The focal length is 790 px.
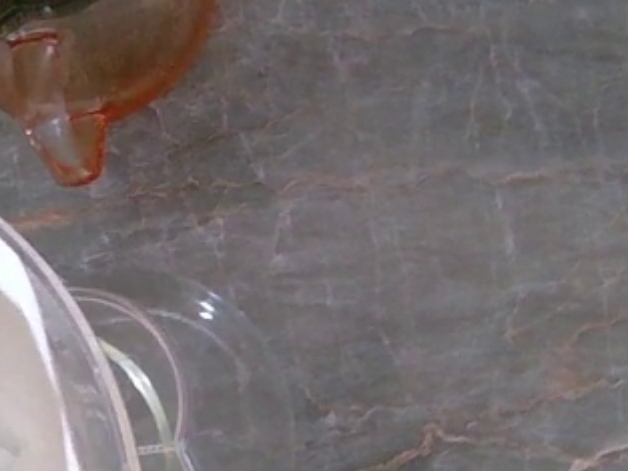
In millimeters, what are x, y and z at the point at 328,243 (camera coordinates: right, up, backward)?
(4, -3, -283)

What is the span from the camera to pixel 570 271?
0.28 metres

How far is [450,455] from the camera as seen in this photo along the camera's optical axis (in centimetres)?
27.0

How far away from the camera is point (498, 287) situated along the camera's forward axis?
27.9 centimetres

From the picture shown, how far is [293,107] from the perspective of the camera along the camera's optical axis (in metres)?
0.29

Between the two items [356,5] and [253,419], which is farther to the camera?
[356,5]

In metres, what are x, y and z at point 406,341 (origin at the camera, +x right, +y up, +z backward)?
(0.031, -0.037, -0.277)

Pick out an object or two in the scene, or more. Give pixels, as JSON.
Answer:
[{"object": "clear dripper", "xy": [87, 433]}]

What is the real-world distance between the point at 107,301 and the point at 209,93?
8.6cm

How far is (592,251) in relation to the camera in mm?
279

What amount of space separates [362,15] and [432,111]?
4.4 centimetres

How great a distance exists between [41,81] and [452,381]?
0.17 metres

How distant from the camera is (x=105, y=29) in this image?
29.3cm

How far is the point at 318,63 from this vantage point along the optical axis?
0.964ft

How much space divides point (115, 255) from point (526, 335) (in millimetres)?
148

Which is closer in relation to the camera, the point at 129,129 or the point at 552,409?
the point at 552,409

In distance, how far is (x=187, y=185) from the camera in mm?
289
